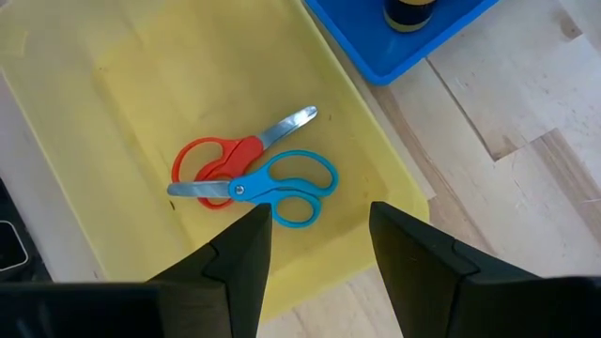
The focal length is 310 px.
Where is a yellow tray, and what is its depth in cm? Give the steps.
Location: (94, 75)
Endpoints: (70, 205), (331, 50)
Span in the image = sqrt((331 - 70)^2 + (205 - 50)^2) = 304 px
Physical span: about 25.9 cm
Distance = focal length * physical span / span in the image = 310 * 25.9 / 304 = 26.4 cm
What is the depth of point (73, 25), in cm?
26.1
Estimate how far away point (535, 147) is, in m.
0.20
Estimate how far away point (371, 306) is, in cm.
22.4
